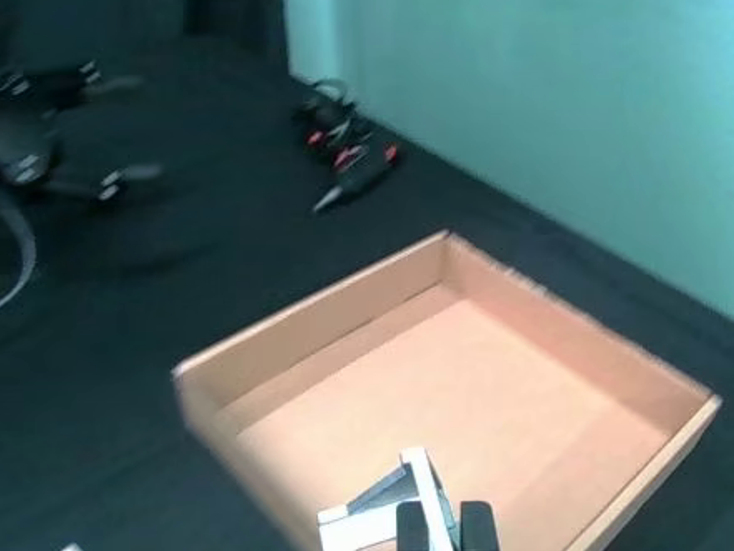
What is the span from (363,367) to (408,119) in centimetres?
74.6

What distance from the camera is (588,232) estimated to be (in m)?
0.858

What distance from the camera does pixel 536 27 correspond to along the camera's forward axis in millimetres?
808

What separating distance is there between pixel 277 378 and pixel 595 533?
0.195 m

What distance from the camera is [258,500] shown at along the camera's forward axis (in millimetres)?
321

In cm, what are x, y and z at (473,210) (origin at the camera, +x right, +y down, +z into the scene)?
(8.9, -5.4, 54.2)

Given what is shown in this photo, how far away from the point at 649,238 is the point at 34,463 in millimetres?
698

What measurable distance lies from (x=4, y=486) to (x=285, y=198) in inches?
11.79

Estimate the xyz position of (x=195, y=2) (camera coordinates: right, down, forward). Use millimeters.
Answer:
(-233, -373, 910)

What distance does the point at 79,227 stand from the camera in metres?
0.502

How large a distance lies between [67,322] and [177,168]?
203 mm

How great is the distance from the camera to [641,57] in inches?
28.00

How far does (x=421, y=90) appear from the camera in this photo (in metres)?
1.020

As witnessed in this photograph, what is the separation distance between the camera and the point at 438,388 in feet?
1.260

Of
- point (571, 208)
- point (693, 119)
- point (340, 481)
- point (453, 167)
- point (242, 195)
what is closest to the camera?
point (340, 481)

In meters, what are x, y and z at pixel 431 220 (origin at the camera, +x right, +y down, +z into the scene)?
(0.053, -0.044, 0.530)

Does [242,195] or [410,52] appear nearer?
[242,195]

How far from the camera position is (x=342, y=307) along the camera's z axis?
15.84 inches

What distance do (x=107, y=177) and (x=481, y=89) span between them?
0.658 m

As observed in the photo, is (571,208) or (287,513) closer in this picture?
(287,513)

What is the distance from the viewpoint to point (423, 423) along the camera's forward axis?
363 mm

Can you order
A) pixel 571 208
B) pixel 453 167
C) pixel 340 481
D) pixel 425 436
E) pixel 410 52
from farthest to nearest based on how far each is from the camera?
pixel 410 52 > pixel 571 208 > pixel 453 167 > pixel 425 436 > pixel 340 481
